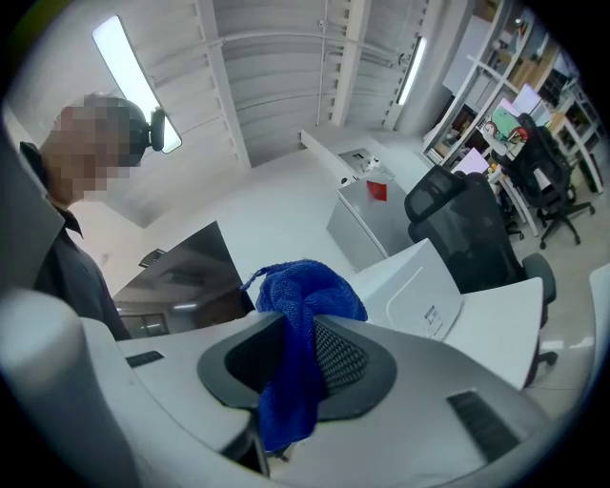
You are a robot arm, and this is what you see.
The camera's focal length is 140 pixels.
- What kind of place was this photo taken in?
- It looks like an indoor office or lab with white walls and long ceiling lights.
- Compared with point <189, 155>, is point <191, 326> closer to the camera? True or false?
- true
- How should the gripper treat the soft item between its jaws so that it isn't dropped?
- Keep a steady, firm grip on the fabric and move slowly so it doesn't slip out or snag.
- I'm trying to figure out how much farther back point <324, 111> is than the blue cloth at <300, 319>. Any idea?
- about 1.51m
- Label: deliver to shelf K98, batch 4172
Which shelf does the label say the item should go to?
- Shelf K98
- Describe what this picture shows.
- A wide-angle view from a gripper holding a blue cloth in a white room, with a person whose face is blurred on the left, a dark screen, and black office chairs and desks on the right.
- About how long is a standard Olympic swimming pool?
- 50 metres
- Estimate the camera's range to point <336, 165>.
- about 1.55m
